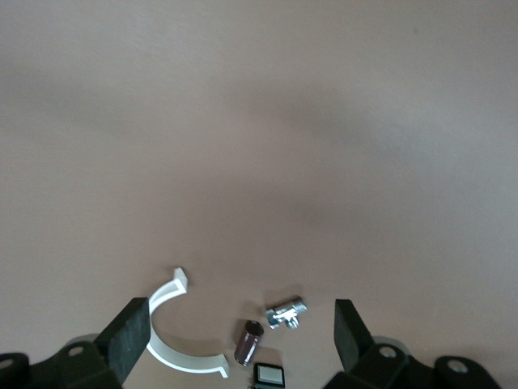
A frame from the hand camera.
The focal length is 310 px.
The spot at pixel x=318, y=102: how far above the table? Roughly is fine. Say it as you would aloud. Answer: Zero centimetres
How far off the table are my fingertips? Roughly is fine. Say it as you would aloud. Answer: Twenty-four centimetres
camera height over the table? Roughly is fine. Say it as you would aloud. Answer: Thirty-seven centimetres
